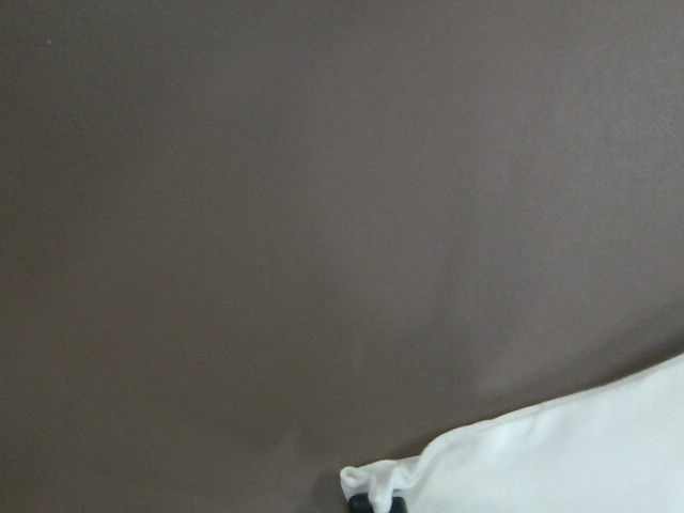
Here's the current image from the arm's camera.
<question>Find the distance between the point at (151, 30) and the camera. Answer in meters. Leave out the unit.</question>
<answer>0.170</answer>
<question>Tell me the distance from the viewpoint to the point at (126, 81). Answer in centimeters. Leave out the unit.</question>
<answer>16.7</answer>
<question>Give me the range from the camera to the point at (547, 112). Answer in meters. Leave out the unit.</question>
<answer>0.179</answer>
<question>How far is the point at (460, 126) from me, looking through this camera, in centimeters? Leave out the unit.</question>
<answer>17.6</answer>
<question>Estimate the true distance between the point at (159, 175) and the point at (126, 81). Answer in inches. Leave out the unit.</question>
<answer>1.4</answer>
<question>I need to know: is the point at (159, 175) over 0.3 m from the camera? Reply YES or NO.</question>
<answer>NO</answer>
